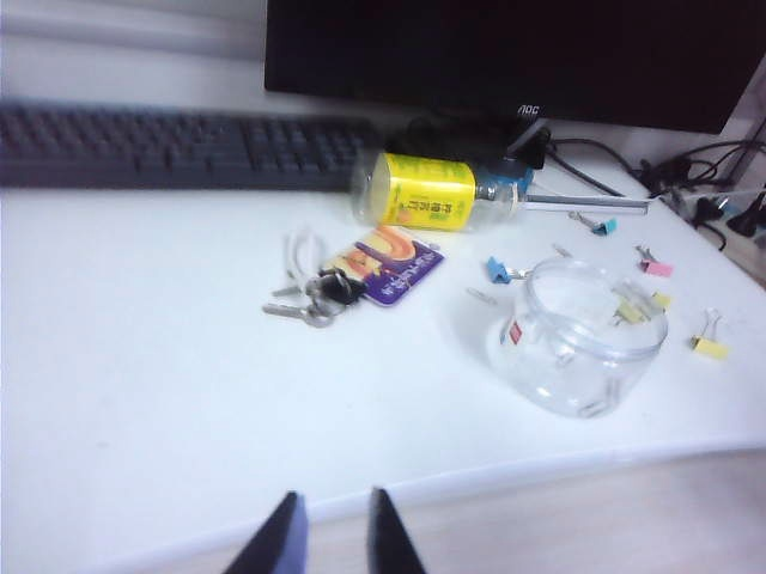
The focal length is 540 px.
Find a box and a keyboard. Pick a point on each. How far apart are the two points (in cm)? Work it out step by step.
Box: at (582, 342), depth ≈ 34.7 cm
Keyboard: at (168, 150), depth ≈ 49.2 cm
Gap across the image ≈ 36.0 cm
Depth gap = 49.2 − 34.7 = 14.5 cm
Total distance = √(gap across the image² + depth gap²) = √(36.0² + 14.5²) = 38.8 cm
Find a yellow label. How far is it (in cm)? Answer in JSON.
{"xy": [431, 190], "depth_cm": 48.8}
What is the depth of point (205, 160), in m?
0.49
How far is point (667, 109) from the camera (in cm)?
62.6
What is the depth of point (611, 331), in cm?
40.8
